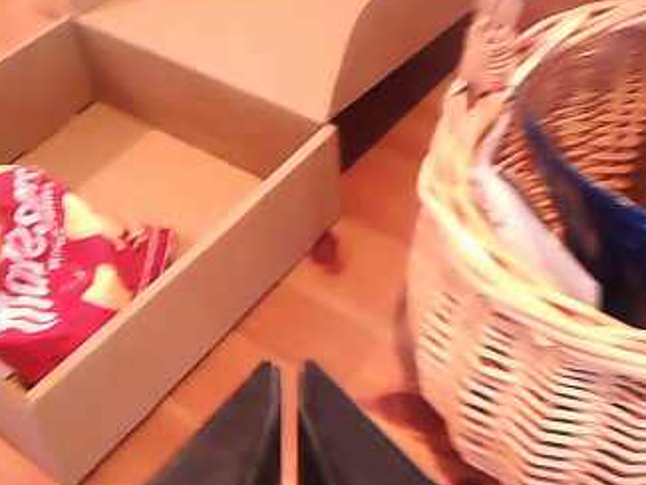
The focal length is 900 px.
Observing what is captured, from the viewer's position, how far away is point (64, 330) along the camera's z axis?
405 mm

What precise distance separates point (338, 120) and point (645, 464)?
12.06 inches

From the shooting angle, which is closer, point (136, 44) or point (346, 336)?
point (346, 336)

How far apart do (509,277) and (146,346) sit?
166 millimetres

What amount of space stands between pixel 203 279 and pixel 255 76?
139mm

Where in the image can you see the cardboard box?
[203,217]

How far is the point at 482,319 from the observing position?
30.8 centimetres

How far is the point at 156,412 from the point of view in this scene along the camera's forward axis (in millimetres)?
419

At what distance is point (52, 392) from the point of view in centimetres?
34.9

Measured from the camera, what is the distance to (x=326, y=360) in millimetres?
434

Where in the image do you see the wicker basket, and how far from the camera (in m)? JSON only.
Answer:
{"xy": [597, 416], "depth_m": 0.297}

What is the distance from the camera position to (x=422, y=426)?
40.5cm

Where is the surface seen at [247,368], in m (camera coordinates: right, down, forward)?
(-0.036, 0.061, 0.433)

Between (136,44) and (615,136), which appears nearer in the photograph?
(615,136)

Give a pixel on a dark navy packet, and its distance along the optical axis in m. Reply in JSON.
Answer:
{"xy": [627, 247], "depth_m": 0.298}

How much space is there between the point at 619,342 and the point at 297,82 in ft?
0.833

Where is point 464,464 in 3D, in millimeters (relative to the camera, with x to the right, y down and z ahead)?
(60, 94, 391)

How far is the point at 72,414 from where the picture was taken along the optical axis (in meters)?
0.365

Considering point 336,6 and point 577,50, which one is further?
point 336,6

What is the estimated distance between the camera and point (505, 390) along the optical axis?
31.4 centimetres
